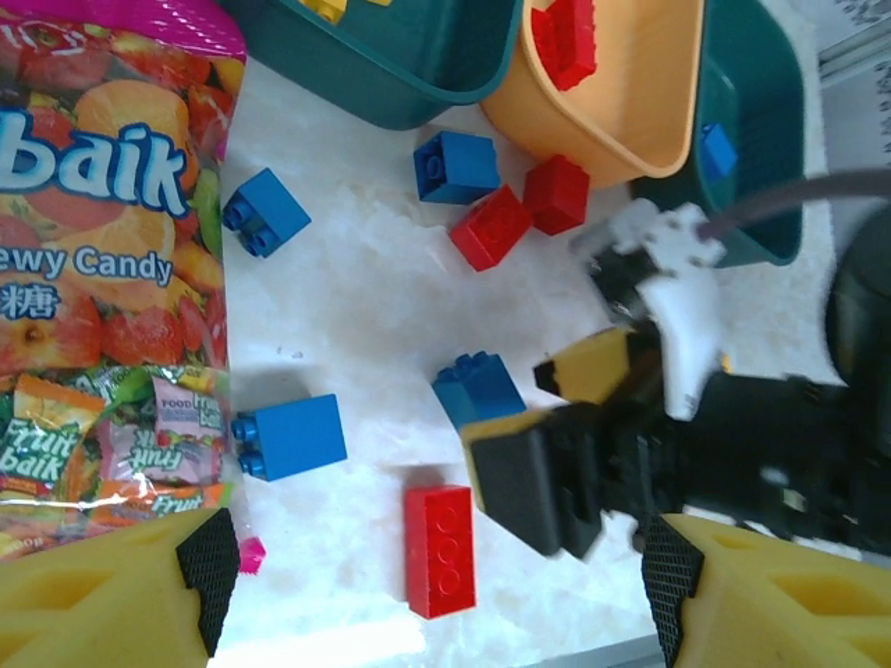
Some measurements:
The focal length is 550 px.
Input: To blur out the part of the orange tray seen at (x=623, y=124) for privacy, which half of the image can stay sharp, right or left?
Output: Left
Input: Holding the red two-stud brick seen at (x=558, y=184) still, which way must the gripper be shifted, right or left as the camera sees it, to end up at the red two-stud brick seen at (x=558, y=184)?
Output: Right
